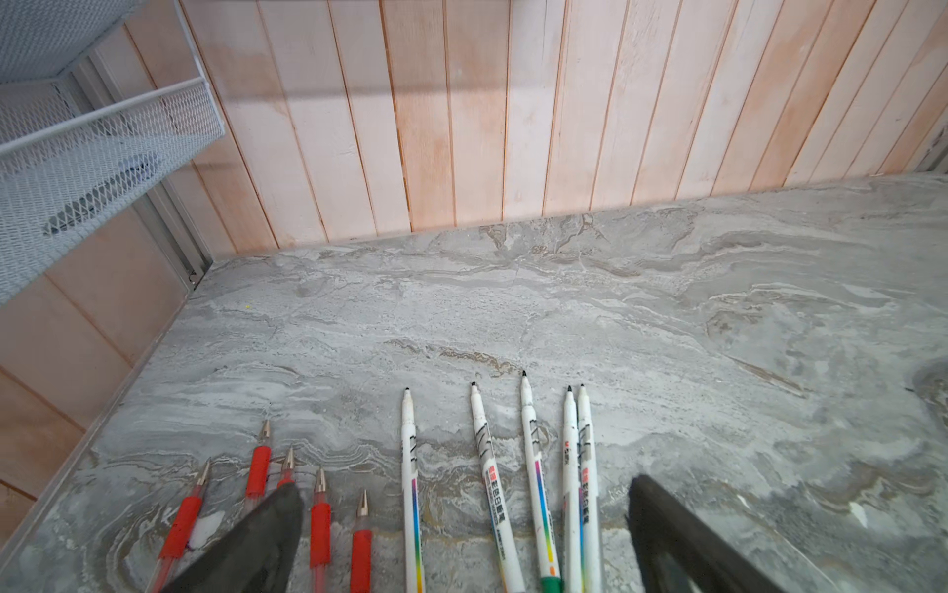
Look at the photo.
> Would moving the gripper 40 millimeters in its pointing direction leave it still before the red pen at pixel (176, 540)?
yes
> Give me the in-plane correction for aiming the gripper at the red pen at pixel (176, 540). Measure in millimeters.
166 millimeters left / 112 millimeters down
